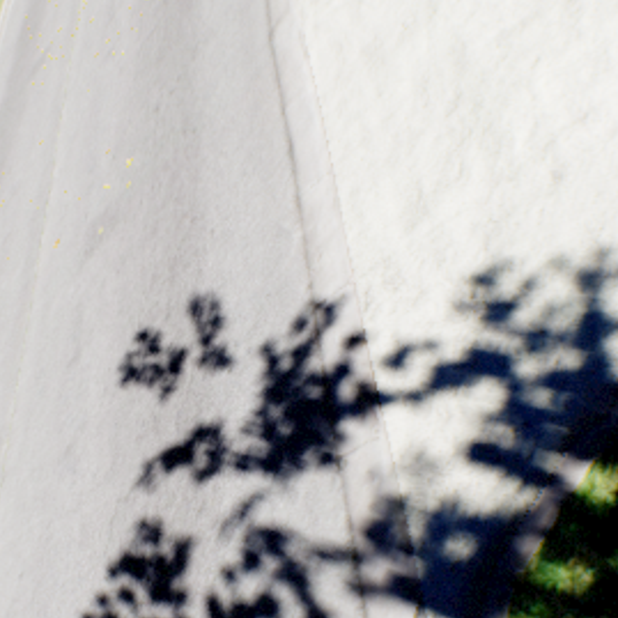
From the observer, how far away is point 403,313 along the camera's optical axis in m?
5.11

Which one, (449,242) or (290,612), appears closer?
(290,612)

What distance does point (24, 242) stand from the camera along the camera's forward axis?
1091 centimetres

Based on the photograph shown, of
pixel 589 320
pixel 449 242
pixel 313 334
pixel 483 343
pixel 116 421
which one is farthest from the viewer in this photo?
pixel 116 421

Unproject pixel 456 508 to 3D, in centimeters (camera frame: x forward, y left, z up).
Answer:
(412, -76, -110)

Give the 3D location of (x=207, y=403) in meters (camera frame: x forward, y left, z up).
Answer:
(5.95, 0.85, -0.78)

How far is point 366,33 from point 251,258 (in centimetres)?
233

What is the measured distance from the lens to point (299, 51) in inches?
313

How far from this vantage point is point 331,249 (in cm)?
596

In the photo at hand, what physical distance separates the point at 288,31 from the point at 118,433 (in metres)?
4.71

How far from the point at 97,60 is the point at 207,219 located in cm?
683

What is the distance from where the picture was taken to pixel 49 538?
6.41 m

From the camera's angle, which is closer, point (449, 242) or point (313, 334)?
point (449, 242)

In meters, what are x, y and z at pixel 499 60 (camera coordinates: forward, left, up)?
(5.81, -1.25, 1.70)

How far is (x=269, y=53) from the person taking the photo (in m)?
8.42

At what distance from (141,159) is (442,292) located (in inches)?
221

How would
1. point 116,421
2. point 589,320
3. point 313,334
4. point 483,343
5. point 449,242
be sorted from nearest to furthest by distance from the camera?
1. point 589,320
2. point 483,343
3. point 449,242
4. point 313,334
5. point 116,421

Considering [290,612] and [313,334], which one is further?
[313,334]

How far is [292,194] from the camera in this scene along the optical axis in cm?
672

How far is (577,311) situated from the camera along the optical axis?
4.33m

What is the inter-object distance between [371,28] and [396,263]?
112 inches

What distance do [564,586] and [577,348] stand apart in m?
1.27

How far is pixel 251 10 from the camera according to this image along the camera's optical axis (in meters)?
9.34
